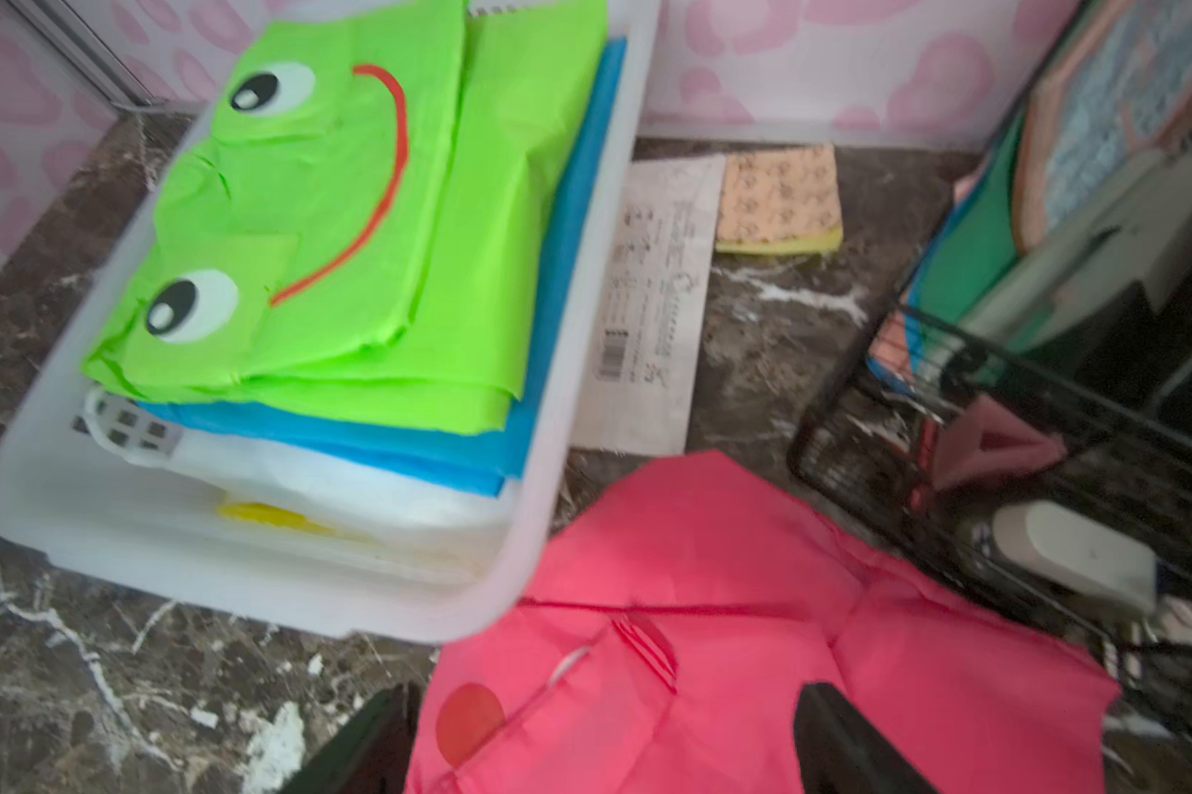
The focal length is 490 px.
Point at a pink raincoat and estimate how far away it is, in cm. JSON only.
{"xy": [734, 604], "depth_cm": 22.5}
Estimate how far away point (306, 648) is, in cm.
27.9
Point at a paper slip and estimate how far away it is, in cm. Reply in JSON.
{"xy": [649, 303], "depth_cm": 30.9}
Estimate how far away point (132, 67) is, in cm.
52.1
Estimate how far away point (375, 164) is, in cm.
23.2
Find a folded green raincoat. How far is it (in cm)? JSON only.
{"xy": [369, 250], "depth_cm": 21.3}
